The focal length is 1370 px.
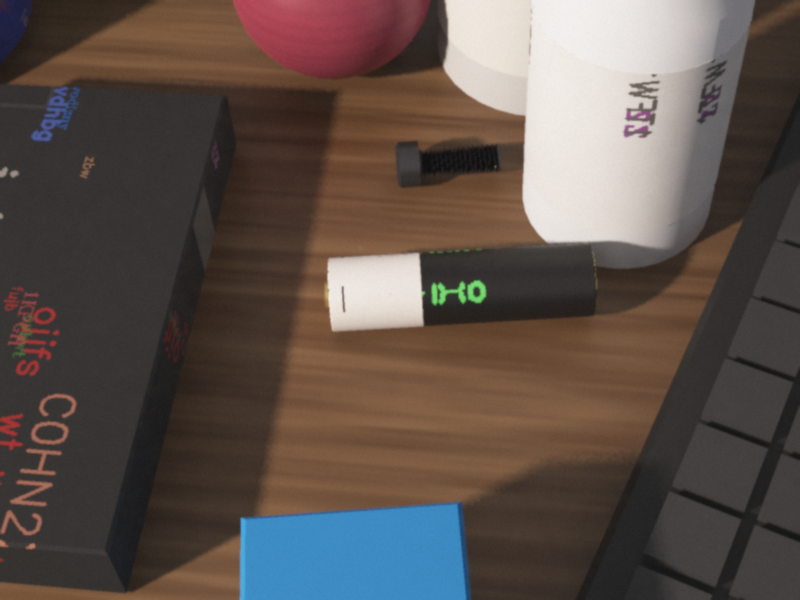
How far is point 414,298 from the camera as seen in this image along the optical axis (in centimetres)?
33.2

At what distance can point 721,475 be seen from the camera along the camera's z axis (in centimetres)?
29.8

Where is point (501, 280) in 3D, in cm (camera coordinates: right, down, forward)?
(2.5, -0.5, 33.2)

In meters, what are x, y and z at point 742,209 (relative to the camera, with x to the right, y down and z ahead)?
(0.091, -0.024, 0.364)

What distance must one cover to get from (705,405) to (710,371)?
0.012 meters

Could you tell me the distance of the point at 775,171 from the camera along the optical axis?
352mm

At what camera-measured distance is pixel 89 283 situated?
13.06 inches

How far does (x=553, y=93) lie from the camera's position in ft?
1.040

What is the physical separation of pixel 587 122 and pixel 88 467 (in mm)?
136

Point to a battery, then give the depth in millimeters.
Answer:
(461,287), 332 millimeters

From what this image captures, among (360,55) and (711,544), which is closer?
(711,544)

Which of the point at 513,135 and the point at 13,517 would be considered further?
the point at 513,135

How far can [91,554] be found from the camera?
290 millimetres

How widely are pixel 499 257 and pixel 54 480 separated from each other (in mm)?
117

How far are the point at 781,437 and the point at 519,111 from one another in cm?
12.6

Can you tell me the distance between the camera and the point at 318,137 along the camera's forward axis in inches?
15.17

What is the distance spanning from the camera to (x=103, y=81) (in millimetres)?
402

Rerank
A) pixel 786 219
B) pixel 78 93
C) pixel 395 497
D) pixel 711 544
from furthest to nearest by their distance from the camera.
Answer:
1. pixel 78 93
2. pixel 786 219
3. pixel 395 497
4. pixel 711 544
